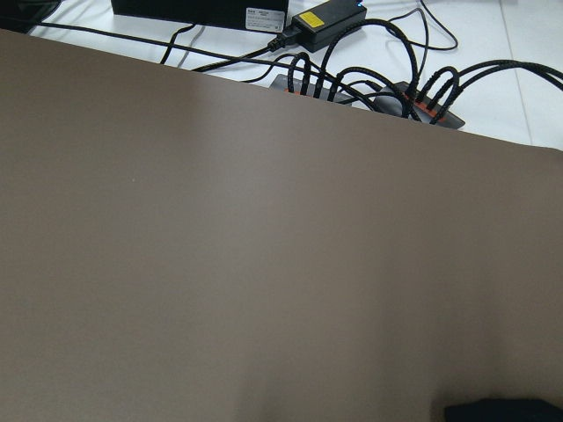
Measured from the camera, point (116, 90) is thirty-six centimetres away.
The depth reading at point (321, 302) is twenty-nine centimetres.
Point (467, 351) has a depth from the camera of twenty-eight centimetres.
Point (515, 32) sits sixty-five centimetres from the camera.
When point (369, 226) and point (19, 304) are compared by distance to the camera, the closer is point (19, 304).
